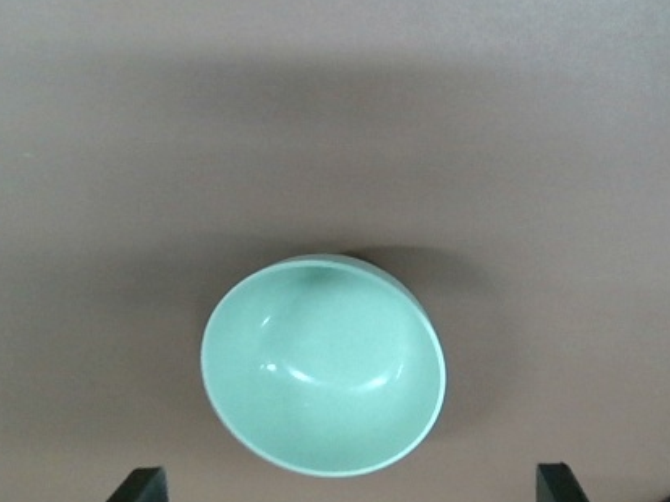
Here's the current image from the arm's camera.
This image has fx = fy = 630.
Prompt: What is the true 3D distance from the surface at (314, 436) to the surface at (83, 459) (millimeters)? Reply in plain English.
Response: The surface at (83, 459) lies at a distance from the surface at (314, 436) of about 187 mm.

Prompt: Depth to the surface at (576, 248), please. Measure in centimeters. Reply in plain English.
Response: The surface at (576, 248) has a depth from the camera of 34 cm.

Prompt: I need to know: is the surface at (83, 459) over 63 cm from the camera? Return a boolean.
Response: false

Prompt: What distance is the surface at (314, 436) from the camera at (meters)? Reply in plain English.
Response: The estimated depth of the surface at (314, 436) from the camera is 0.38 m.

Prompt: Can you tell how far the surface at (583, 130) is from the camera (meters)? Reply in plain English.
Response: The z-distance from the camera to the surface at (583, 130) is 0.32 m.

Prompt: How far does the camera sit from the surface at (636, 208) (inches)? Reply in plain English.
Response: Seen from the camera, the surface at (636, 208) lies at a depth of 13 in.

